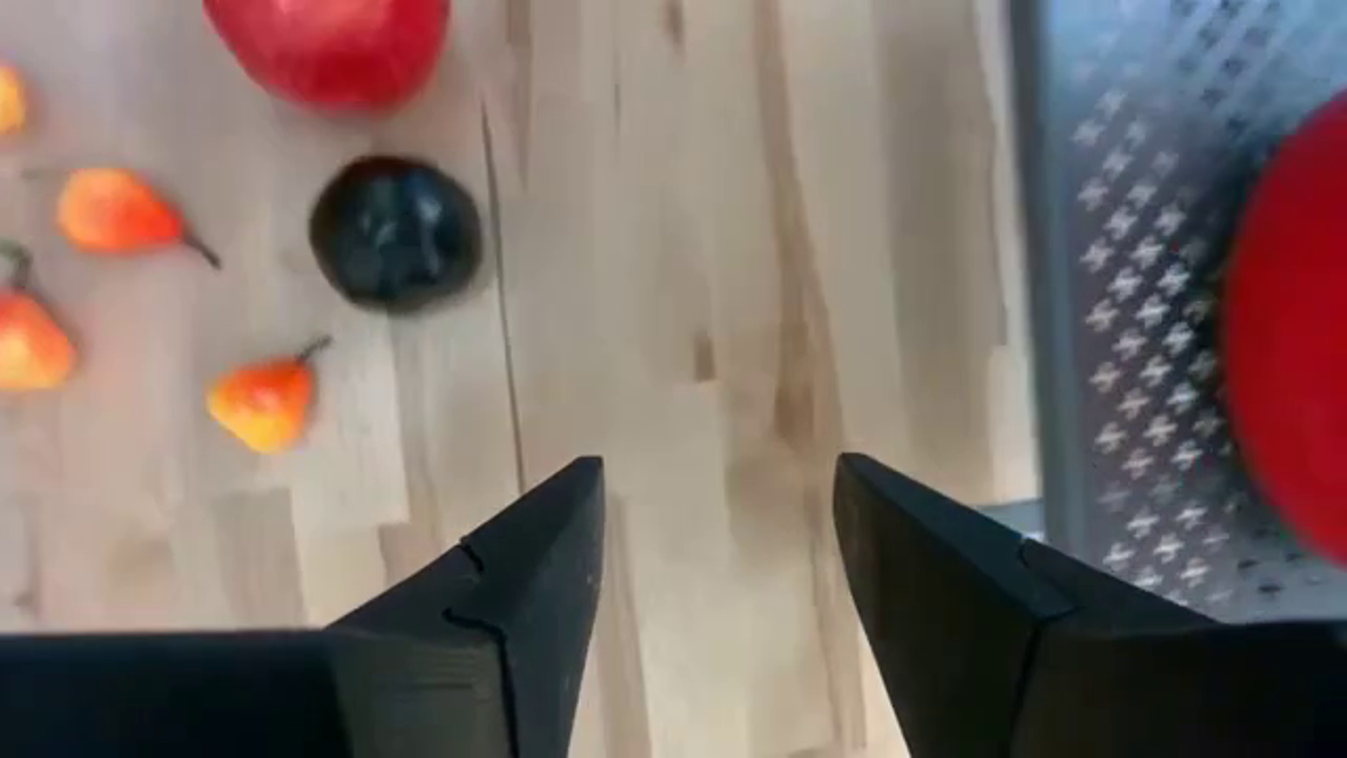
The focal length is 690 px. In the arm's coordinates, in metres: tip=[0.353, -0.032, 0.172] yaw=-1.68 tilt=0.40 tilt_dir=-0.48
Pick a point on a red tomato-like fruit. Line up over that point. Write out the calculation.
Red tomato-like fruit: pixel (339, 53)
Going straight down, the gripper lands at: (628, 428)
Gap right in the picture ~ -0.096 m
Gap up in the picture ~ 0.120 m
Picture right, in the arm's axes = (cos(yaw), sin(yaw)) = (cos(-1.68), sin(-1.68)) = (-0.109, -0.994)
Picture up, in the arm's axes = (-sin(yaw), cos(yaw)) = (0.994, -0.109)
Move = gap right * picture right + gap up * picture up = -0.096 * (-0.109, -0.994) + 0.120 * (0.994, -0.109) = (0.130, 0.082) m
Goal = tip + move = (0.353, -0.032) + (0.130, 0.082) = (0.483, 0.050) m
Length of the move = sqrt(0.130**2 + 0.082**2) = 0.154 m
Lined up before the move (within 0.02 m)? 0.154 >= 0.02, so no
